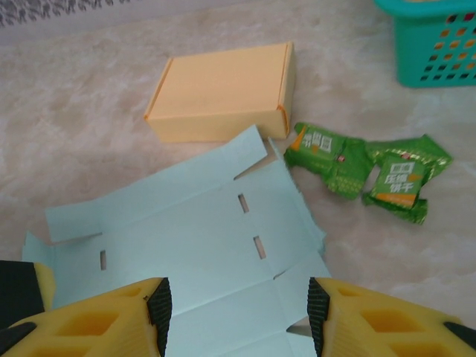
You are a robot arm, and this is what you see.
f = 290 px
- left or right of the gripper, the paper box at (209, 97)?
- Left
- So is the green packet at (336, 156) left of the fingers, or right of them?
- Right
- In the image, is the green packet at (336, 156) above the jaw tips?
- Yes
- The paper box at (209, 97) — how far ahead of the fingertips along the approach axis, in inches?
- 9.6 inches
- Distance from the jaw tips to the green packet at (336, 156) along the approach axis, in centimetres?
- 17.1 centimetres
